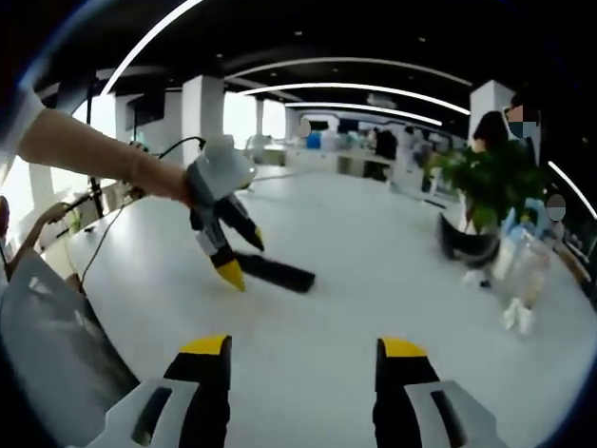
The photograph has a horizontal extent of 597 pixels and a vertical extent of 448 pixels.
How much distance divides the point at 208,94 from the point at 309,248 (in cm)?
402.5

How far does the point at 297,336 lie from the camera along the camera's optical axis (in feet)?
0.695

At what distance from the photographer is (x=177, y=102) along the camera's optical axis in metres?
2.955

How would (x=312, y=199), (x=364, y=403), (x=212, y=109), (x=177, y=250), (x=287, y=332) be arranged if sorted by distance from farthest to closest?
(x=212, y=109) > (x=312, y=199) > (x=177, y=250) > (x=287, y=332) > (x=364, y=403)

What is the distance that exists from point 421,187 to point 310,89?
3.742m

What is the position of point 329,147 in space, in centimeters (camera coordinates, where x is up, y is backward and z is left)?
(126.8, -315.5, -50.5)

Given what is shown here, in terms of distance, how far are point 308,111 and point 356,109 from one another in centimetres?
123.2

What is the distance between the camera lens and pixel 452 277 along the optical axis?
1.017 feet

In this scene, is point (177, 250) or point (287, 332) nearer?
point (287, 332)

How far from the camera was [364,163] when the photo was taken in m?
3.003

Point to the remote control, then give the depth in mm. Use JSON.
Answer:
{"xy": [277, 272], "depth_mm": 305}

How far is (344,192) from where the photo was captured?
30.60 inches

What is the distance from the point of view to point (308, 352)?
0.628 feet

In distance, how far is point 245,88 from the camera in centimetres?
400.1

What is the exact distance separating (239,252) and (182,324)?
176 millimetres

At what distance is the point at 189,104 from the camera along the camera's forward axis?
292.8 centimetres

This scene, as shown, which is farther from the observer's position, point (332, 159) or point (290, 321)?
point (332, 159)

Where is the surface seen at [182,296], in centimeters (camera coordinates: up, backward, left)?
(-10.5, -25.2, 17.4)

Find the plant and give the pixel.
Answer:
[491, 186]
